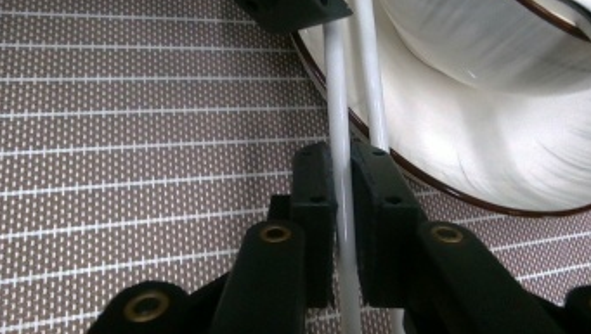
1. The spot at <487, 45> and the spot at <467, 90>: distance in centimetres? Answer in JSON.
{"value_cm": 6.1}
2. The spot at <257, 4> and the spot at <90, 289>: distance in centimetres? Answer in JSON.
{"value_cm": 9.5}
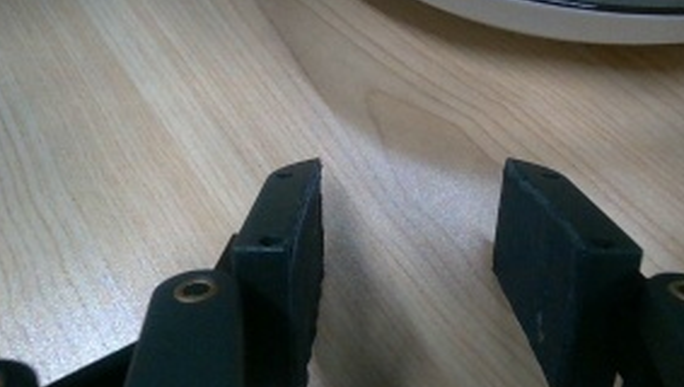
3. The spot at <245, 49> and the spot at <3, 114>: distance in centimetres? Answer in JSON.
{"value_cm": 6.5}
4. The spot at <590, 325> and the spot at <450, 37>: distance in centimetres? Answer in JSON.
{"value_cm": 9.6}
